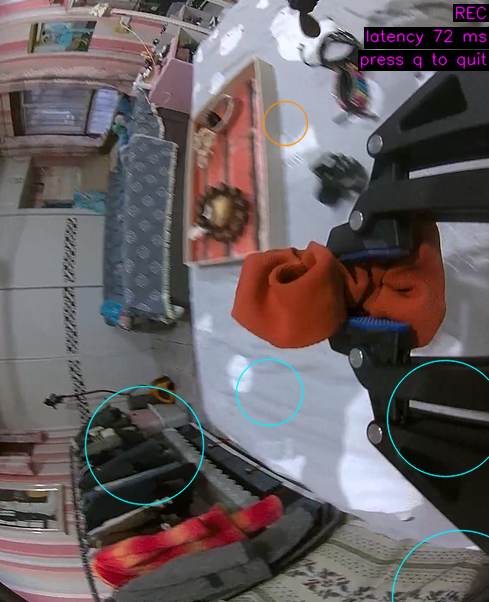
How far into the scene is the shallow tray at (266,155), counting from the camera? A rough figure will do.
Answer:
11 inches
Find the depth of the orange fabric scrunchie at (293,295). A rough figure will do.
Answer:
3 inches
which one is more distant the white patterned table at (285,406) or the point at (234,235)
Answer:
The point at (234,235)
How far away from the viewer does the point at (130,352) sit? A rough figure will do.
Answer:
125 inches
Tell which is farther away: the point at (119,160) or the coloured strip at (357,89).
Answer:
The point at (119,160)
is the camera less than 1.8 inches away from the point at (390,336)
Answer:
No
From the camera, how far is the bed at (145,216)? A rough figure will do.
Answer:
58 inches
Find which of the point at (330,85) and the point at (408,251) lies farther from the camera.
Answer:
The point at (330,85)
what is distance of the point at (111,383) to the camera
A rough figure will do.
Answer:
117 inches
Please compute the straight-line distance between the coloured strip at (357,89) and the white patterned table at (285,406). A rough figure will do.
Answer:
15 inches
